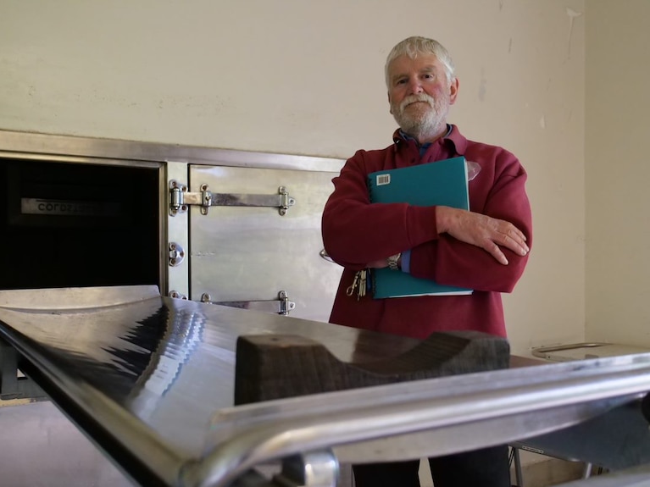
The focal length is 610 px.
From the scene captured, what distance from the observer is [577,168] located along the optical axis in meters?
3.02

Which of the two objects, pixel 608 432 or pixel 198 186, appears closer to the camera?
pixel 608 432

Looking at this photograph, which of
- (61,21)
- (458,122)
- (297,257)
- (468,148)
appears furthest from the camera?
(458,122)

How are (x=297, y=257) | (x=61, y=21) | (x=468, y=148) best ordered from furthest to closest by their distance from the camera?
(x=297, y=257) → (x=61, y=21) → (x=468, y=148)

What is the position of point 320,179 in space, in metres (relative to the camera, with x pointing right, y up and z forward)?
(-0.02, 0.25, 2.33)

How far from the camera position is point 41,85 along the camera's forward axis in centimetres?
185

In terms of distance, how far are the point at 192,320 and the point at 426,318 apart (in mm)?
462

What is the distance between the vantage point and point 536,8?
9.60 feet

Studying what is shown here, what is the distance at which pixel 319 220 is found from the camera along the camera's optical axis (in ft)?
7.63

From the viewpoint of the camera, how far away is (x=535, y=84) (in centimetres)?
292

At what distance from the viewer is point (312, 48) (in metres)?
2.31

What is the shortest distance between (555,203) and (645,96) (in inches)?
24.0

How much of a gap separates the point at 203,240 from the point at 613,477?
1.74 m

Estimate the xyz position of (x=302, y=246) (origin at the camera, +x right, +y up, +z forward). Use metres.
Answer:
(-0.08, -0.01, 2.28)

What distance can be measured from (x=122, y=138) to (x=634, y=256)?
7.38 feet

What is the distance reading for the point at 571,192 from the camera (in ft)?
9.85

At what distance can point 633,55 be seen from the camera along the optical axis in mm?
2792

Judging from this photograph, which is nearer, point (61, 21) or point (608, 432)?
point (608, 432)

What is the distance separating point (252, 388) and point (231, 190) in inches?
70.7

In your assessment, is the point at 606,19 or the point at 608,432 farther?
the point at 606,19

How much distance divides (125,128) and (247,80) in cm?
46

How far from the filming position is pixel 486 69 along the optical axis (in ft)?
9.08

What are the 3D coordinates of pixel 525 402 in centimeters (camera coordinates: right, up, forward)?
(13, -10, 40)
